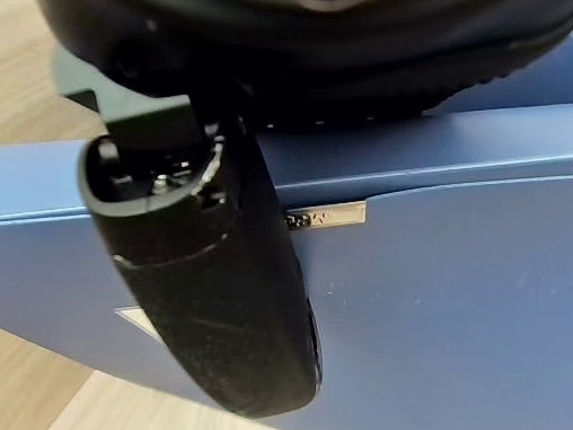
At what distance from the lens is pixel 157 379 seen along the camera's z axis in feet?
0.52

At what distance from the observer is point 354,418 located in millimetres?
158

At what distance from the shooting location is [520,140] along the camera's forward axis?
0.07 meters

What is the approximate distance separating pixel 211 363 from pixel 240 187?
0.05 m

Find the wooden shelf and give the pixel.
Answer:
(12, 427)

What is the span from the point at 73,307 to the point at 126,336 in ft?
0.08

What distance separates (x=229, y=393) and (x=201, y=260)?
0.04m

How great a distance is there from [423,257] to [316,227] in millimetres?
29

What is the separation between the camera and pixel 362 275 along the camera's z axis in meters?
0.09

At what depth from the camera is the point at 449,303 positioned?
0.10m

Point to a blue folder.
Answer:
(485,303)

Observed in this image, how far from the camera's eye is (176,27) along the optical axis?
1.92 inches

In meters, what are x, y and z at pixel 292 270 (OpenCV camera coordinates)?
(0.001, 0.012, 0.074)

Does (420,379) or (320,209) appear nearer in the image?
(320,209)

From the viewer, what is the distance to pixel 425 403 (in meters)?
0.14

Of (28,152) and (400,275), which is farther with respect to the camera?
(28,152)

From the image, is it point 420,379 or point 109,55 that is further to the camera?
point 420,379

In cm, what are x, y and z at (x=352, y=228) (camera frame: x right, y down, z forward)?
(1.5, 0.3, 7.9)

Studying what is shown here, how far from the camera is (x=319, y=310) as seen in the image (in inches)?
4.17
